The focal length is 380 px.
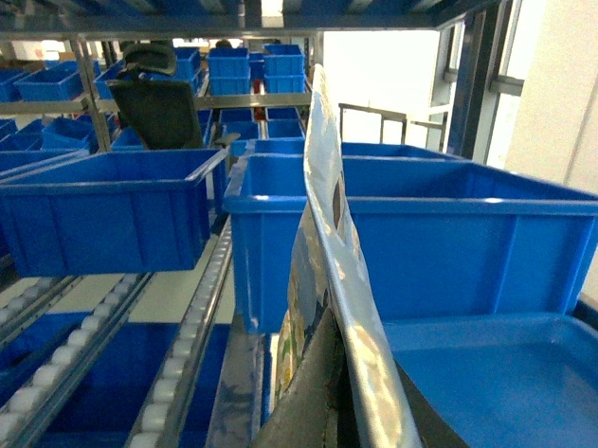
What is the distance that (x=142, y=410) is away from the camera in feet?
1.276

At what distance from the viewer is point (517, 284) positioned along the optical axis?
1.525ft

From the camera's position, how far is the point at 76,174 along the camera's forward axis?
0.872 metres

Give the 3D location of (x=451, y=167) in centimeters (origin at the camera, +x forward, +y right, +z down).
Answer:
(76.9, 31.2, -11.6)

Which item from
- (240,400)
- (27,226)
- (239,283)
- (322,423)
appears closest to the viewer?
(322,423)

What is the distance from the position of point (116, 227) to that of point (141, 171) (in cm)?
40.2

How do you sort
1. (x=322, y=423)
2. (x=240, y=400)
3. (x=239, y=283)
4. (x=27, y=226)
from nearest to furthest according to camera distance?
1. (x=322, y=423)
2. (x=240, y=400)
3. (x=239, y=283)
4. (x=27, y=226)

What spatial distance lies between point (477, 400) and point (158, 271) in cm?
54.9

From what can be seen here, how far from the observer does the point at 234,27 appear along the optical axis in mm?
885

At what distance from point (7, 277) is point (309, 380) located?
2.683 ft

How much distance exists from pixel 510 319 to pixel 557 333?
0.061 metres

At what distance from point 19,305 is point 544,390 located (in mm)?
727

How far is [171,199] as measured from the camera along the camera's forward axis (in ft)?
2.131

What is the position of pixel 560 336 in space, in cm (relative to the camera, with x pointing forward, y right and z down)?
(45.2, 32.0, 13.8)

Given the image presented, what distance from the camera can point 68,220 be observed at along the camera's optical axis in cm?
64.7

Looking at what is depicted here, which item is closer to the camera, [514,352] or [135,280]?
[514,352]

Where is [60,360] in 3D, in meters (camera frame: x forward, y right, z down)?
(0.464, -0.291, 0.167)

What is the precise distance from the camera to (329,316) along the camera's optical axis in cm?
8.4

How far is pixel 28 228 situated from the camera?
646mm

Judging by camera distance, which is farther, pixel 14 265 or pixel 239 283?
pixel 14 265

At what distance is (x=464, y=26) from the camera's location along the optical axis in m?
0.852

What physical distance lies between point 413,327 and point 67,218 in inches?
22.75

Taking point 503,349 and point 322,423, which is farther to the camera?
point 503,349
